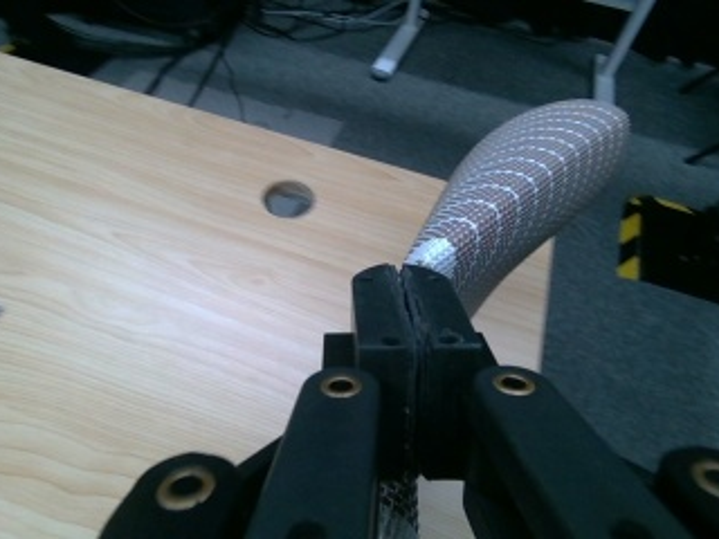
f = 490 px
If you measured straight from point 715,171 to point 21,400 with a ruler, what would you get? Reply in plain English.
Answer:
Roughly 1.99 m.
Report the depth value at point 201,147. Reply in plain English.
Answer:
Maybe 0.49 m.
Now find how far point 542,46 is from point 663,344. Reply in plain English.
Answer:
Just about 1.29 m.
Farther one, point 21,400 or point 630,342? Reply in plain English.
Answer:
I think point 630,342.
